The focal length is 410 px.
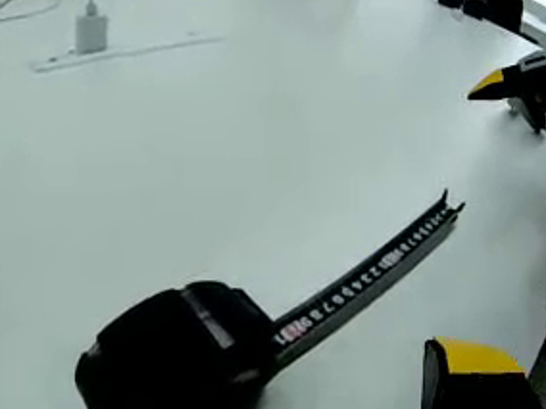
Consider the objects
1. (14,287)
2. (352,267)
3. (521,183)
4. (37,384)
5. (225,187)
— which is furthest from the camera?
(521,183)

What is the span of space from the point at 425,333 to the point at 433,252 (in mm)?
85

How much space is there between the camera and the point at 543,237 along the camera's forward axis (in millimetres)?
379

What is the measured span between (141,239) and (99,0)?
0.689m

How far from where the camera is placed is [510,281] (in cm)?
32.1

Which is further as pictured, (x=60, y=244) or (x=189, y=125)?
(x=189, y=125)

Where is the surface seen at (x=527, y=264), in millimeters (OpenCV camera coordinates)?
(253, 64, 342)

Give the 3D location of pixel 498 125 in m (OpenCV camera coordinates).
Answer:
(0.379, -0.116, 0.592)

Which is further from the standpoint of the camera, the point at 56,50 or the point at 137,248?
the point at 56,50

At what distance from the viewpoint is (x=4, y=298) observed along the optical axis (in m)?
0.213

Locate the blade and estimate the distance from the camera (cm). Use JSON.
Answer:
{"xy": [375, 267], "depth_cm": 29.1}

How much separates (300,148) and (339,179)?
0.055m

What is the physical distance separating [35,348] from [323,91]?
1.528 feet

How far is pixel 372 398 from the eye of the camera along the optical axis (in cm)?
22.5

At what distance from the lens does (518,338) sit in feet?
0.897

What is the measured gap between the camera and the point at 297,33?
28.63 inches

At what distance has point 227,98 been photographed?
0.468 meters

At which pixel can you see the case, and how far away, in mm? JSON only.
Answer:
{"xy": [172, 373], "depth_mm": 129}

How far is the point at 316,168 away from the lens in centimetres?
39.3
